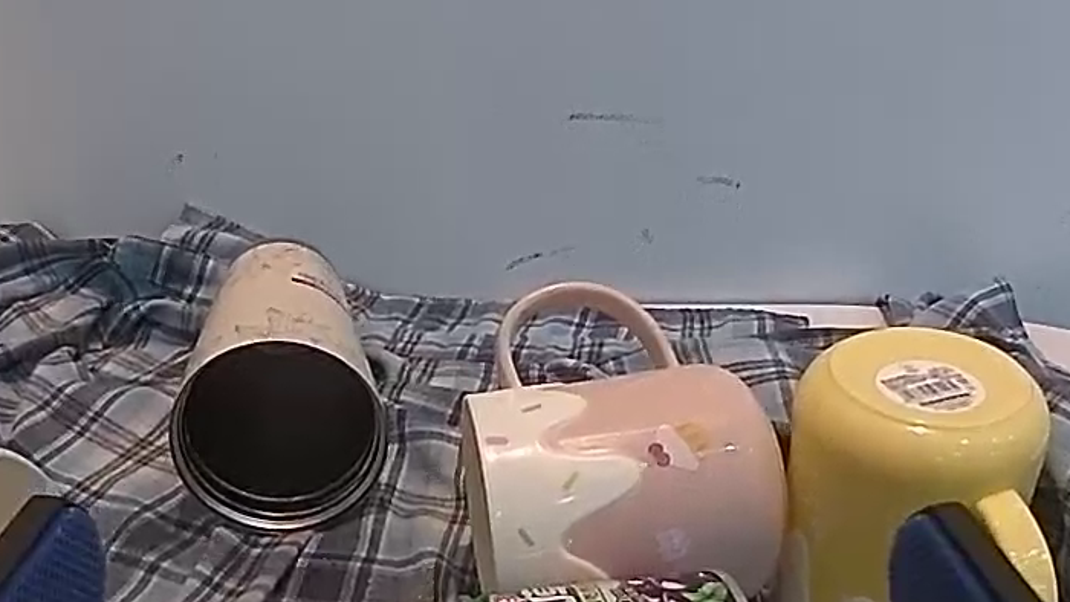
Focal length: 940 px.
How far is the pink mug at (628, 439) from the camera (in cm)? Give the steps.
Physical size ≈ 9.6 cm
Edge pixels: (462, 437), (776, 441)
Size in pixels = √((776 - 462)² + (441 - 437)²) = 314 px
Distance from the camera = focal length × physical size / size in pixels = 940 × 9.6 / 314 = 28.7 cm
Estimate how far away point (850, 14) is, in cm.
48.9
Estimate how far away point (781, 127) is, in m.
0.515
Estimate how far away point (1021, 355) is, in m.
0.371
